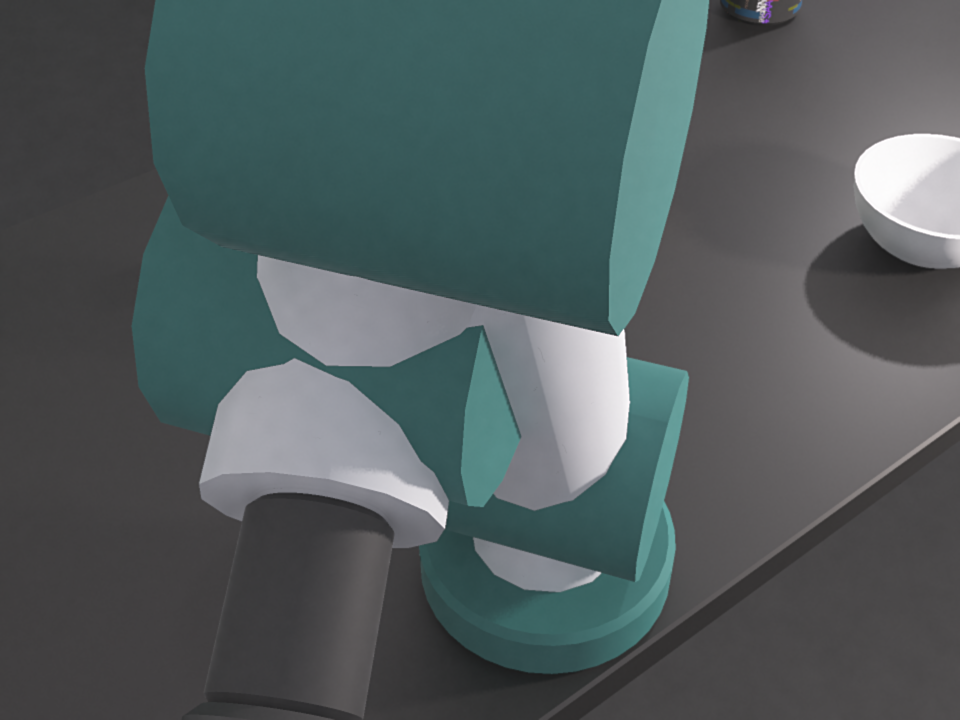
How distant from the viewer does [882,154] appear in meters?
0.843

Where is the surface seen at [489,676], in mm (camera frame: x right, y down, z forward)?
(5, 163, 599)

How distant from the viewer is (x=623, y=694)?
138.3 cm

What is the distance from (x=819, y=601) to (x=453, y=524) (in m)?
1.037

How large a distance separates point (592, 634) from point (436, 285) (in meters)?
0.335

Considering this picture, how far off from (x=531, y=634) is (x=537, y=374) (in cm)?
23.6

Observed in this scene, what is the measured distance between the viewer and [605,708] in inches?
53.96

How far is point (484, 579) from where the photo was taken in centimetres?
60.0

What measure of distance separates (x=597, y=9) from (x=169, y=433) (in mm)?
538

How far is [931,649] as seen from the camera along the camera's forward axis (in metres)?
1.420

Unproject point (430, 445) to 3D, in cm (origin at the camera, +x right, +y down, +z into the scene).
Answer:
(-1.5, 2.6, 35.6)

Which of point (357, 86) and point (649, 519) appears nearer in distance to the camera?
point (357, 86)

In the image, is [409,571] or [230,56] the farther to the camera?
[409,571]

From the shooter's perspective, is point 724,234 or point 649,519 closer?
point 649,519

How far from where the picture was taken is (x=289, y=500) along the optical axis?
35.6 cm

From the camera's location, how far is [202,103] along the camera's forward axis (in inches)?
10.55

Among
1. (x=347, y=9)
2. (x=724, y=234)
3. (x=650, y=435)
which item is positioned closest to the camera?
(x=347, y=9)

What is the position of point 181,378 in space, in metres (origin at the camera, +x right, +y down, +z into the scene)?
(-0.097, 0.006, 0.377)

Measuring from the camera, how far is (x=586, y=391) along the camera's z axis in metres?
0.418

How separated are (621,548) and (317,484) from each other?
0.706 feet

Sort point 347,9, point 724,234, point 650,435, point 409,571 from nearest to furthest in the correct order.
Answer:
point 347,9 → point 650,435 → point 409,571 → point 724,234

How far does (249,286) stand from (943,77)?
2.687 feet

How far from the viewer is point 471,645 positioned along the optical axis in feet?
1.973
